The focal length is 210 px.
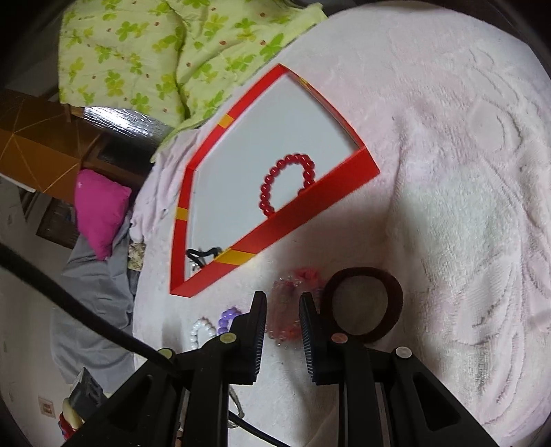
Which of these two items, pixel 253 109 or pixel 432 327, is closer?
pixel 432 327

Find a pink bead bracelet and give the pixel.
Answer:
[289,309]

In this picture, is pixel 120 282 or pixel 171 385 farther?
pixel 120 282

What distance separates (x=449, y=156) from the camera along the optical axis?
94 millimetres

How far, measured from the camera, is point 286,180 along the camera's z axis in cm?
18.5

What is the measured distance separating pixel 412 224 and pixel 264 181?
0.479ft

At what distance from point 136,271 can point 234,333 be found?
793mm

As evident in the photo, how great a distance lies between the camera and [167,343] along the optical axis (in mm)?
302

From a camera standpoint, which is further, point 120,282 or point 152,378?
point 120,282

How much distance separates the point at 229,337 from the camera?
7.7cm

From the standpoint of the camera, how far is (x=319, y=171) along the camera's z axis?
0.160 metres

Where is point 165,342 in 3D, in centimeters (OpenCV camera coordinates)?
(-20.5, 18.0, 31.0)

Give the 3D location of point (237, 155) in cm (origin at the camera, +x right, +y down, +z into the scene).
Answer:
(-5.8, -12.0, 27.0)

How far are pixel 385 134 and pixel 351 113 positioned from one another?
0.157 ft

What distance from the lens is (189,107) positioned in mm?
669

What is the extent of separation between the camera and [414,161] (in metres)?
0.110

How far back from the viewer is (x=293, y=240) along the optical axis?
0.537 feet

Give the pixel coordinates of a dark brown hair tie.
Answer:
(364, 304)

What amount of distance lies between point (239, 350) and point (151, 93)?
3.150 ft
